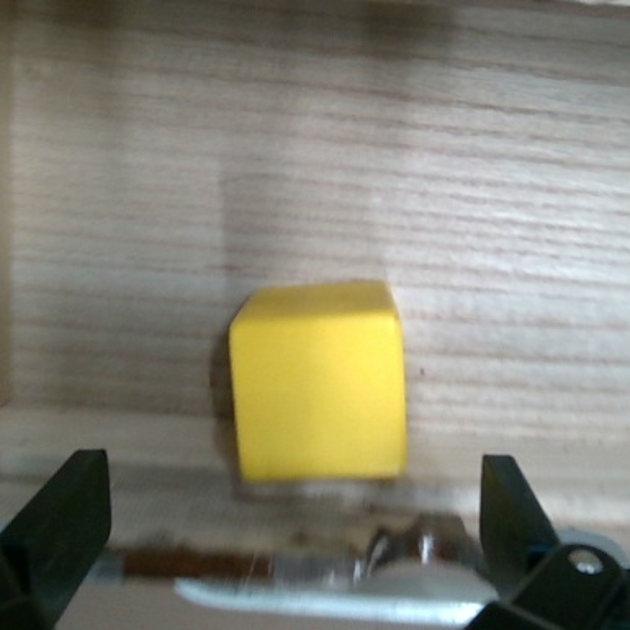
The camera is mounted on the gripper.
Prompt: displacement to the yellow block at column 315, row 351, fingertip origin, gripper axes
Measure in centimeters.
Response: right 0.3, then up 2.5, then forward 2.2

